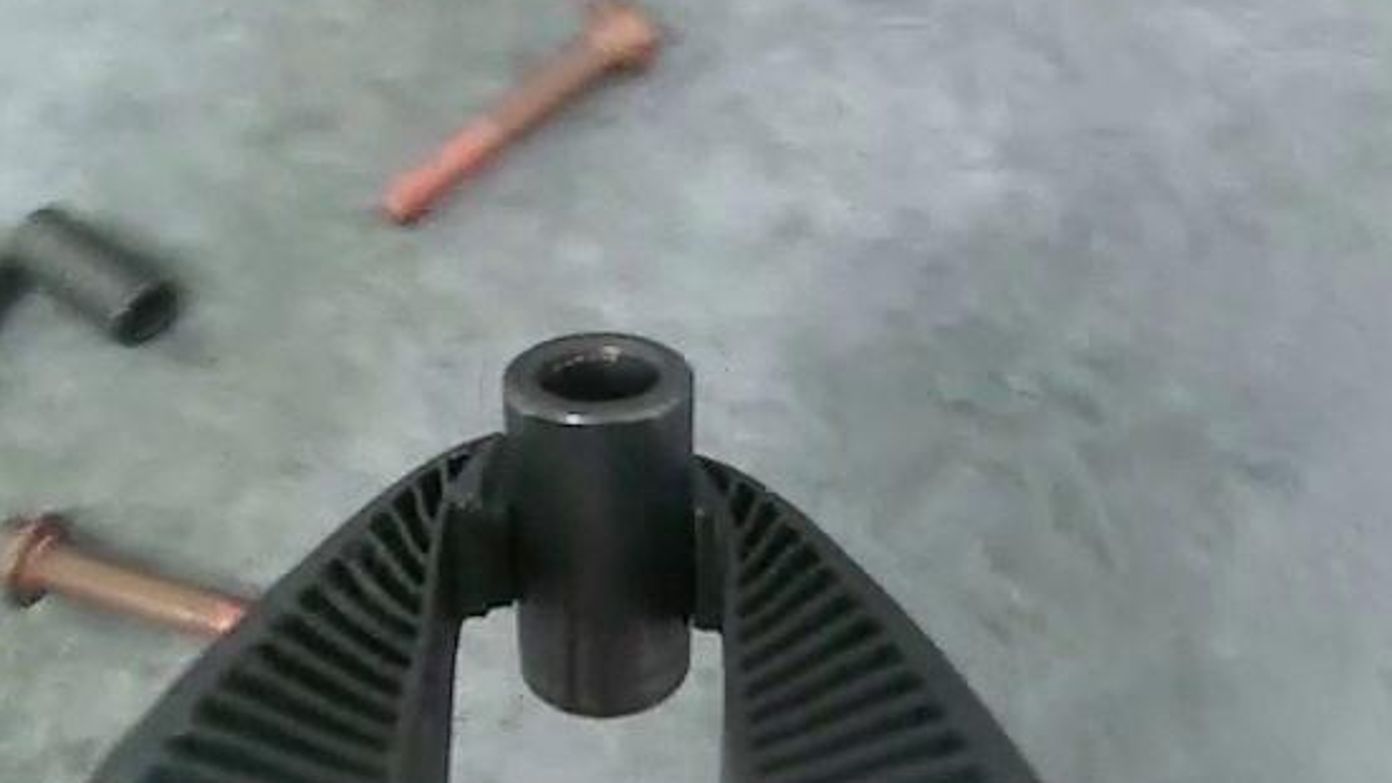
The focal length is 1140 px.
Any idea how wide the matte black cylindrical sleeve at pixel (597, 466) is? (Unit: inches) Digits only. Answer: 0.7
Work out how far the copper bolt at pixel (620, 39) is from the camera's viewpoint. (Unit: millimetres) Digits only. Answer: 265
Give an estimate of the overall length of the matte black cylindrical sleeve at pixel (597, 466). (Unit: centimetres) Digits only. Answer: 4.2
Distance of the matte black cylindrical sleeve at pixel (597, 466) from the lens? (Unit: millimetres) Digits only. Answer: 114
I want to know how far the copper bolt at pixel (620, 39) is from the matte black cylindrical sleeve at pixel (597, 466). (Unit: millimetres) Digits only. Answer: 169
